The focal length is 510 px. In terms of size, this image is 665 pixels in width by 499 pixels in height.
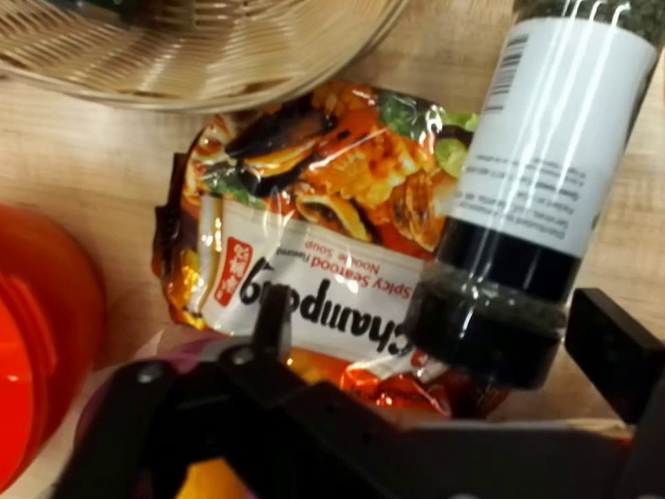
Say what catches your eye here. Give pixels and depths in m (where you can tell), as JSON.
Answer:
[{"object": "black cap", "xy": [485, 339], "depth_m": 0.146}, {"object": "clear cylindrical container", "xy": [537, 146]}, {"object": "glossy orange noodle-soup packet", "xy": [323, 222], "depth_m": 0.196}]

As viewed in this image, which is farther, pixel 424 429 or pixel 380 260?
pixel 380 260

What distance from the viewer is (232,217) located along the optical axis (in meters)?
0.204

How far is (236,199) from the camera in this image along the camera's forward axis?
0.662ft

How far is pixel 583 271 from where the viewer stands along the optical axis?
0.229 meters

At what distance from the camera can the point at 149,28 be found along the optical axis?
0.713 feet

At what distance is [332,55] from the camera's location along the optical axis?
17.5cm

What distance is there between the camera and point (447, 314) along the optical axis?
150 millimetres

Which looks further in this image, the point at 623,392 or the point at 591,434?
the point at 623,392

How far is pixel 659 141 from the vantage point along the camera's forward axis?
21.1cm

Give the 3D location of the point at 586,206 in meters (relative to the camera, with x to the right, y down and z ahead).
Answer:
(0.073, -0.013, 0.146)

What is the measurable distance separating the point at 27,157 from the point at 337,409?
0.758 feet

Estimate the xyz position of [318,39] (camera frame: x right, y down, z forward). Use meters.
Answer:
(-0.005, -0.079, 0.192)

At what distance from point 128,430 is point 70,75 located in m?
0.153

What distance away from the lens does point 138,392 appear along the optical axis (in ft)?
0.327

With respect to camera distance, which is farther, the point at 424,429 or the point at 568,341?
the point at 568,341

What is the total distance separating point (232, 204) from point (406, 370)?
0.099 m

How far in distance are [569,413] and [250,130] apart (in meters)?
0.200
